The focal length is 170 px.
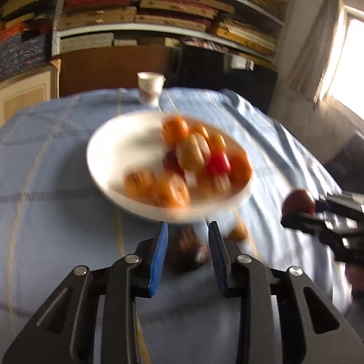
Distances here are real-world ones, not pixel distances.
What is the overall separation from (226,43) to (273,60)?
0.57m

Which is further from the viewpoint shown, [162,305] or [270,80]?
[270,80]

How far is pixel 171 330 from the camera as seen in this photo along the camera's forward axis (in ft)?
0.39

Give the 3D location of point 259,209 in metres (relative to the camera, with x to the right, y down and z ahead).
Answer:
(0.119, 0.043, 0.246)

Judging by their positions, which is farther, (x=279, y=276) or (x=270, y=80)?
(x=270, y=80)

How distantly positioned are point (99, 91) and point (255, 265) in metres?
0.61

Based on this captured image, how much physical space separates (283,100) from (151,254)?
1.79 metres

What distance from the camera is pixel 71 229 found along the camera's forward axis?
6.71 inches

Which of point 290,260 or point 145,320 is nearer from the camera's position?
point 145,320

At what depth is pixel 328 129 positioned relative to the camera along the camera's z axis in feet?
3.28

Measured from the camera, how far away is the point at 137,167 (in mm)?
255

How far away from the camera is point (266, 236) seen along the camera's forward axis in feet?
0.70

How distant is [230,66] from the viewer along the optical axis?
3.605ft

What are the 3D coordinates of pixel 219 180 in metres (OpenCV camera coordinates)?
(0.047, -0.002, 0.210)

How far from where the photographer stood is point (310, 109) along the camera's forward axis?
1104mm

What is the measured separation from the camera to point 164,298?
141 mm

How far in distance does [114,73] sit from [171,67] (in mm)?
414
